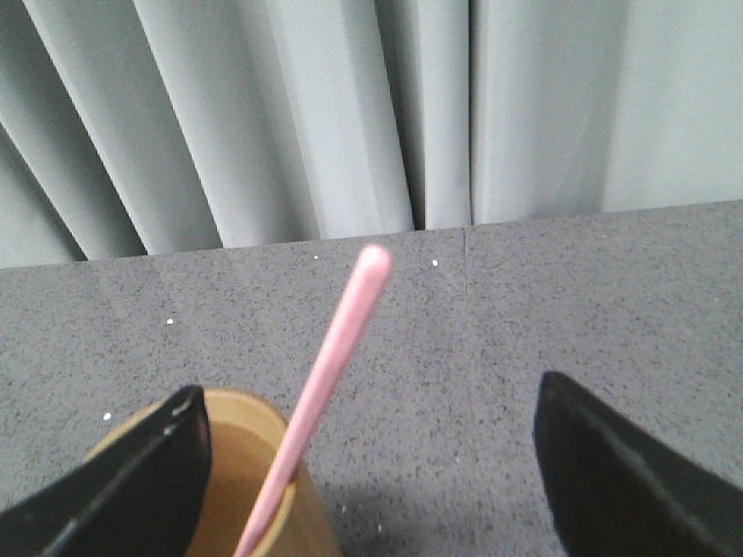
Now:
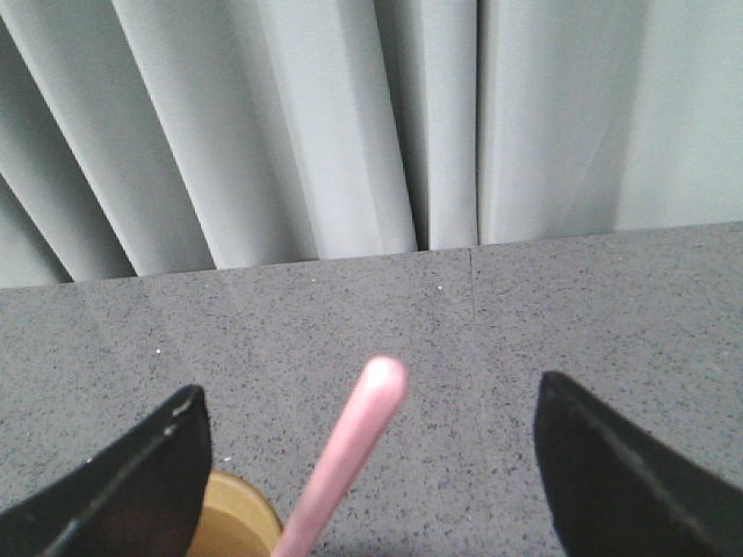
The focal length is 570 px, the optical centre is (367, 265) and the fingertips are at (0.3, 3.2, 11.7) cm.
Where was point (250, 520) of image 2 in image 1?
[263, 431]
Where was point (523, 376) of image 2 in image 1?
[509, 340]
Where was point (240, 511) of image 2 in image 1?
[255, 424]
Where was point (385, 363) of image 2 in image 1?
[377, 249]
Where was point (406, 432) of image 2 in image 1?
[401, 389]
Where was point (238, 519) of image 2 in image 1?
[252, 431]
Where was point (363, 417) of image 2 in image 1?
[355, 301]
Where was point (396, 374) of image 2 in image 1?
[385, 256]
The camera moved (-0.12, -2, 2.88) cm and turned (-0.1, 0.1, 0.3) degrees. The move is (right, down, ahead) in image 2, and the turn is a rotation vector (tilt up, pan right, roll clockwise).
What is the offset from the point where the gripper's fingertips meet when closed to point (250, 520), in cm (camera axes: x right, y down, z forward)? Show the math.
Match in image 1: (263, 431)
Lens distortion: small
Without the rotation = (263, 431) rotated by (0.1, -0.1, -0.3) degrees = (263, 431)
Shift in y = 431 - 520 = -89 px
Pixels from centre = 431 - 265 = 166 px
Depth = (focal length × move down - pixels from centre × move ahead) / shift = (570 × (-2) - 166 × 2.88) / (-89) = (-1140 - 478.08) / (-89) = -1618.08 / (-89) = 18.2 cm
Right of the camera = (x - centre x) × depth / focal length = (250 - 367) × 18.2 / 570 = -3.7 cm
Down from the camera = (y - centre y) × depth / focal length = (520 - 265) × 18.2 / 570 = 8.1 cm
From the fingertips = (right, down, depth) - fingertips = (-3.7, 8.1, 18.2) - (0.3, 3.2, 11.7) = (-4.0, 4.9, 6.5) cm
Would closing now pinch that exact spot? no
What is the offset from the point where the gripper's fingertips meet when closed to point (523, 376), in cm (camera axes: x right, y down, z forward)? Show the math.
Match in image 1: (509, 340)
Lens distortion: small
Without the rotation = (509, 340) rotated by (0.1, -0.1, -0.3) degrees = (508, 338)
Shift in y = 338 - 376 = -38 px
Pixels from centre = 338 - 265 = 73 px
Depth = (focal length × move down - pixels from centre × move ahead) / shift = (570 × (-2) - 73 × 2.88) / (-38) = (-1140 - 210.24) / (-38) = -1350.24 / (-38) = 35.5 cm
Right of the camera = (x - centre x) × depth / focal length = (523 - 367) × 35.5 / 570 = 9.7 cm
Down from the camera = (y - centre y) × depth / focal length = (376 - 265) × 35.5 / 570 = 6.9 cm
From the fingertips = (right, down, depth) - fingertips = (9.7, 6.9, 35.5) - (0.3, 3.2, 11.7) = (9.4, 3.7, 23.8) cm
Would closing now pinch that exact spot? no
